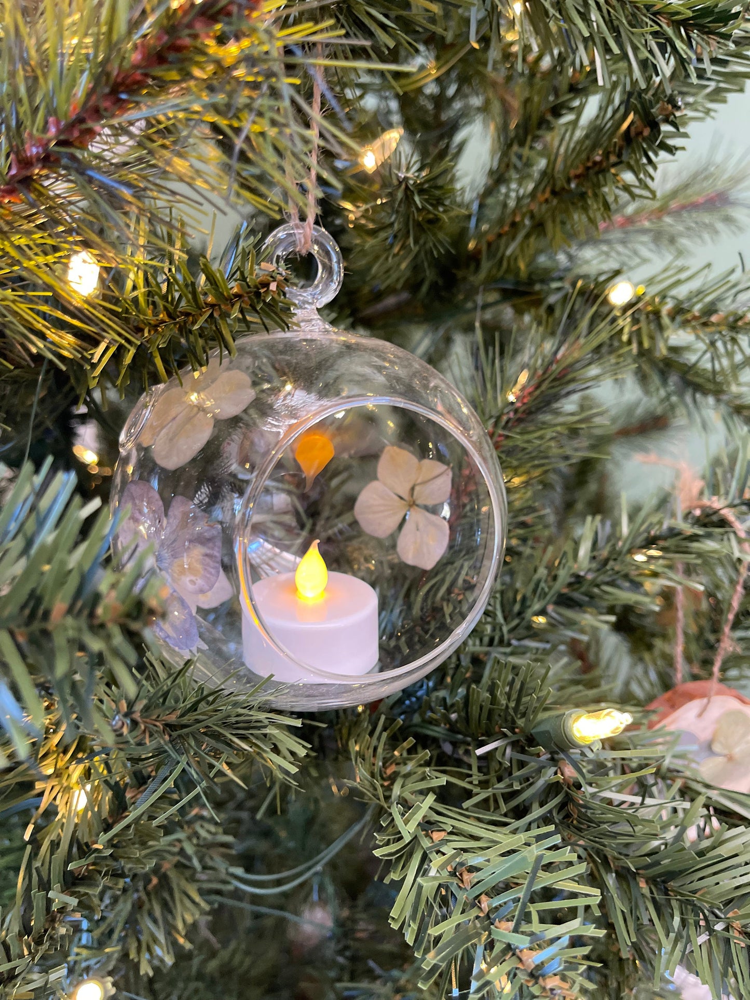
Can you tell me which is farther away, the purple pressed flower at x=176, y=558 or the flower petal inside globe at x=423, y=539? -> It would be the flower petal inside globe.
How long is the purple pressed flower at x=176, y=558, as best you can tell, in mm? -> Maybe 41 millimetres.
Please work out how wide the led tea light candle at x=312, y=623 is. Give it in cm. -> Close to 3.8 centimetres.
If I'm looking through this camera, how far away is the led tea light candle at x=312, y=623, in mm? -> Around 263 millimetres.
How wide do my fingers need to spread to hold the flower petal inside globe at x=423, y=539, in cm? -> I'd estimate 1.5 centimetres.
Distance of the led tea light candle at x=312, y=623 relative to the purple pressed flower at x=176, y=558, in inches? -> About 1.8 inches, straight-line.
